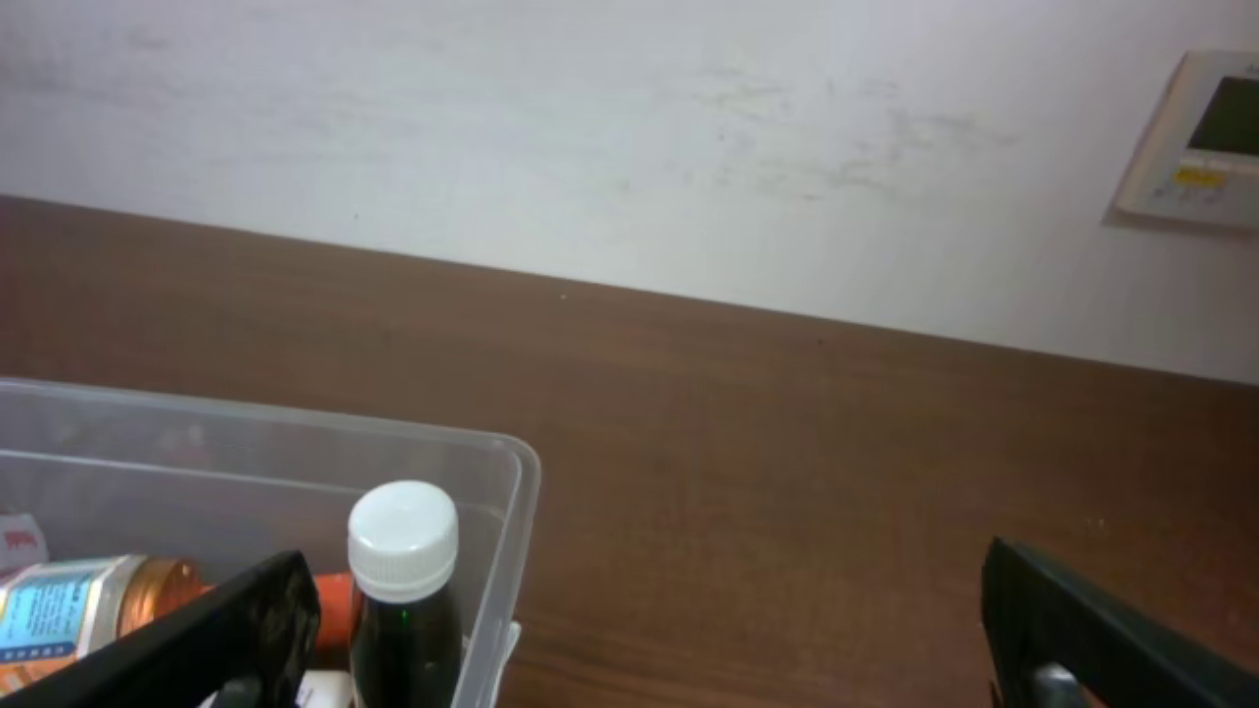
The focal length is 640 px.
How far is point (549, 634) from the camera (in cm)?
28.3
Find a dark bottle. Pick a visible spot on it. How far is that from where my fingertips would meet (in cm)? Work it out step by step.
Where the fingertips would meet: pixel (622, 586), depth ≈ 9.5 cm
Dark bottle: pixel (404, 589), depth ≈ 17.4 cm
Ahead = object depth - fingertip depth = 17.4 - 9.5 = 7.9 cm
Right of the fingertips ≈ -6.0 cm
Down from the fingertips ≈ 3.0 cm
Total distance = √(ahead² + right² + down²) = √(7.9² + (-6.0)² + 3.0²) = 10.4 cm
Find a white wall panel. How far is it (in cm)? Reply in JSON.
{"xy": [1200, 134], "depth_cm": 48.7}
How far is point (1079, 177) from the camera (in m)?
0.525
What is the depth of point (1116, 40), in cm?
47.6
